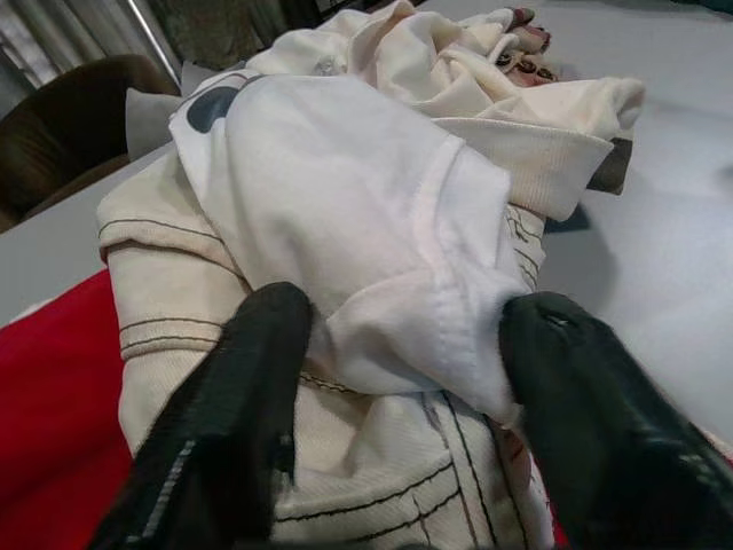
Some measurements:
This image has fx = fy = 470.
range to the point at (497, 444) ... 92 mm
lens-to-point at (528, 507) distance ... 93 mm
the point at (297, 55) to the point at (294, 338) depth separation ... 214 mm
